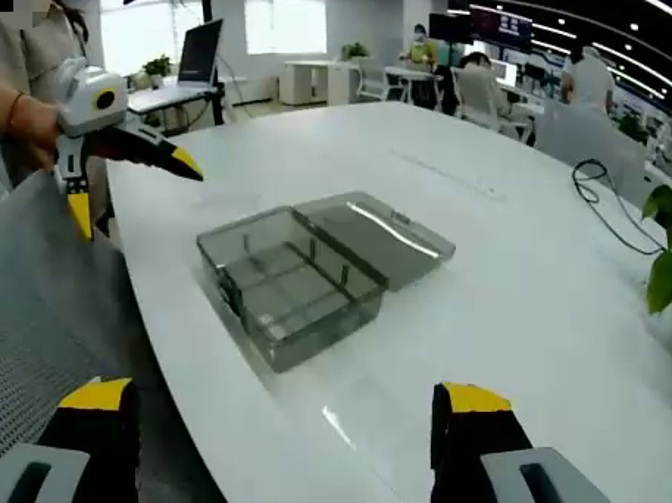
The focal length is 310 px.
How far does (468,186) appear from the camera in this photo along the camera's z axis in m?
0.561

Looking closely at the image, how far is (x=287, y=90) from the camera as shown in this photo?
465.4 cm

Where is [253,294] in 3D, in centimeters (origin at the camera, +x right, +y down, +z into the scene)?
(-8.1, 4.4, 30.0)

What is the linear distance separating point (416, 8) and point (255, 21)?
2948 millimetres

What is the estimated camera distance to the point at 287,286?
1.033 ft

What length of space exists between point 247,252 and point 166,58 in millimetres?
3554

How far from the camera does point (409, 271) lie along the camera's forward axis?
30.7 centimetres

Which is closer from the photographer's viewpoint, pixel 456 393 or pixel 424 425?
pixel 456 393

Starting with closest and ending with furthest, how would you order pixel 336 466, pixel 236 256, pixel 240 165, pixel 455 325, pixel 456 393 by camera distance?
pixel 456 393 → pixel 336 466 → pixel 455 325 → pixel 236 256 → pixel 240 165

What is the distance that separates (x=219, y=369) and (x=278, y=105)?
17.141 ft

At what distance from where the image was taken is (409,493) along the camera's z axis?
16.0 centimetres

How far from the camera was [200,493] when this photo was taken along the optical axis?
15.0 centimetres

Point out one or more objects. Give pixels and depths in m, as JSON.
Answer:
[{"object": "box", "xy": [300, 274], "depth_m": 0.331}]

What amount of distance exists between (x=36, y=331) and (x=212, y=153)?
586mm

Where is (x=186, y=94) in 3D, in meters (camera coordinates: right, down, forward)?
(-0.452, -0.497, 0.804)

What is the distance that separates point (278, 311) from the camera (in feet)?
0.941

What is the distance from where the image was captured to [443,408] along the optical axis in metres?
0.100

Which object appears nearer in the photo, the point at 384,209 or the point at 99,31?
the point at 384,209
